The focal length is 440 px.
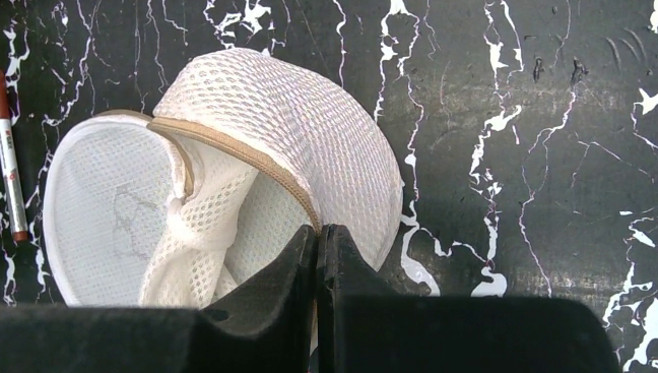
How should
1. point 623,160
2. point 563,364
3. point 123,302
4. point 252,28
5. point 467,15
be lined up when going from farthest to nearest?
point 123,302
point 252,28
point 467,15
point 623,160
point 563,364

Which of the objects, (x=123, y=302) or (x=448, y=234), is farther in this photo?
(x=123, y=302)

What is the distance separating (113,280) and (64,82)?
16.0 cm

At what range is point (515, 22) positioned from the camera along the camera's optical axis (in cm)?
25.2

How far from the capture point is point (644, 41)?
23.3 centimetres

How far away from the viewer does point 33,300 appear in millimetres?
371

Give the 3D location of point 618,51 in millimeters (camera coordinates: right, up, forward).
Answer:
(162, 75, 237)

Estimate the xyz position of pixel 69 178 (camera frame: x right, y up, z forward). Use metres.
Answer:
(-0.196, 0.006, 0.339)

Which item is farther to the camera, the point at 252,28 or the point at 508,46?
the point at 252,28

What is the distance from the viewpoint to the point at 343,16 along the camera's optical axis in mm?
283

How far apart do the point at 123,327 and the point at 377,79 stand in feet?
0.854

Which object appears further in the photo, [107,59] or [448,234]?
[107,59]

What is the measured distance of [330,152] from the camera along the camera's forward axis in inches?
7.51

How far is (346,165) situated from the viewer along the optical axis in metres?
0.200

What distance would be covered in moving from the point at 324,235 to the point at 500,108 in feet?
0.548

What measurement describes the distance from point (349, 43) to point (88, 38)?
0.209m

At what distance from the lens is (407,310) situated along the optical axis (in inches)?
1.37

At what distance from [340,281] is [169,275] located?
0.601ft

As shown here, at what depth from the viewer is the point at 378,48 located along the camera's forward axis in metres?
0.277

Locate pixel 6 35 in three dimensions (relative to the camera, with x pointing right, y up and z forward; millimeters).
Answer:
(-265, 125, 367)

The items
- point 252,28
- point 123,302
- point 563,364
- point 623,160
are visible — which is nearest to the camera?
point 563,364

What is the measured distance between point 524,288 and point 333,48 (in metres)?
0.190

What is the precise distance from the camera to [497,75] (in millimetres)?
257
